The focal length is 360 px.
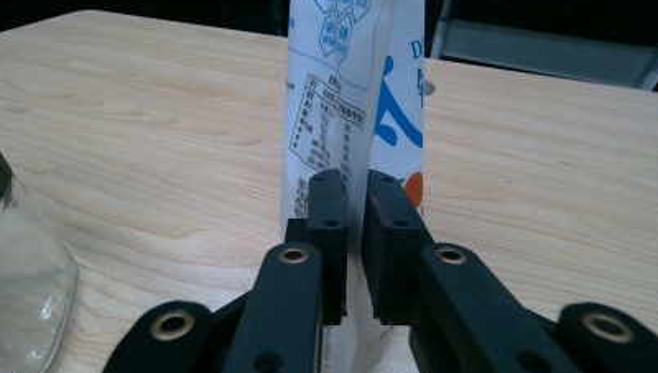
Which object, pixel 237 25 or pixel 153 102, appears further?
pixel 237 25

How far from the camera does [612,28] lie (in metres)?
1.236

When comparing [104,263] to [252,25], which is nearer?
[104,263]

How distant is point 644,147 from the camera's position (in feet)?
0.941

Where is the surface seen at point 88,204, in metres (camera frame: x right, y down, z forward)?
(-0.153, 0.011, 0.222)

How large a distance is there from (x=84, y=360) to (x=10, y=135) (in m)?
0.234

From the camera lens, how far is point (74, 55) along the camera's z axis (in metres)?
0.416

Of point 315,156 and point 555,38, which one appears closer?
point 315,156

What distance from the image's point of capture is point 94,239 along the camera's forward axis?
0.659 feet

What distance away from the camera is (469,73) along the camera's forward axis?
15.49 inches

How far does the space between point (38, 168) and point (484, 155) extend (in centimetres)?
32.8

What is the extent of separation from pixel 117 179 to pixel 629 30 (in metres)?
1.590

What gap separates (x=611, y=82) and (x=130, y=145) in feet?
5.134

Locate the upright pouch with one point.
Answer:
[354, 89]

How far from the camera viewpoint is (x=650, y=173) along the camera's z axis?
26.1cm

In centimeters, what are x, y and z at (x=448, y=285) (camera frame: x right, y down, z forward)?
(2.0, 1.7, 6.1)

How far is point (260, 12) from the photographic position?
55.83 inches

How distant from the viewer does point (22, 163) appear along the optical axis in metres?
0.254
